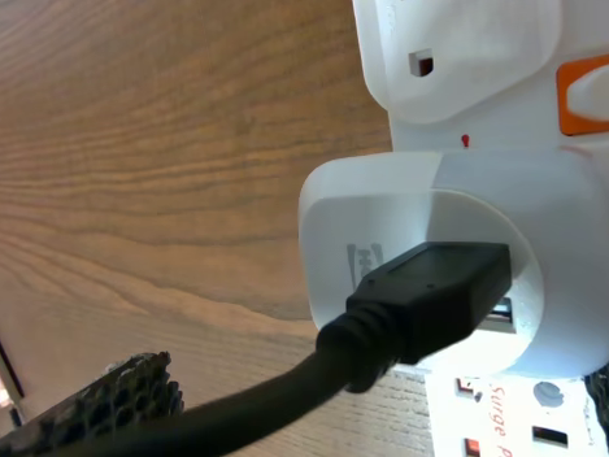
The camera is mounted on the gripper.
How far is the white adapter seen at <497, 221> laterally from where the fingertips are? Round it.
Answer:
Estimate: 2 centimeters to the right.
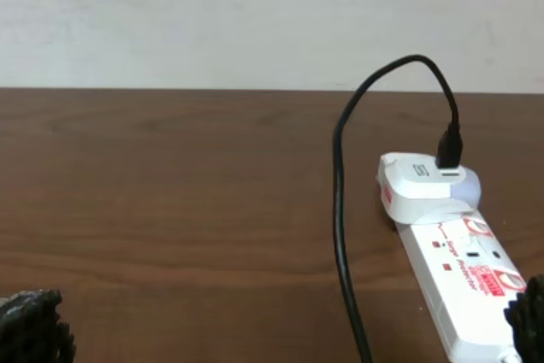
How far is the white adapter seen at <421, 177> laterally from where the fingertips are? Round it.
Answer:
Estimate: 11 centimeters to the right.
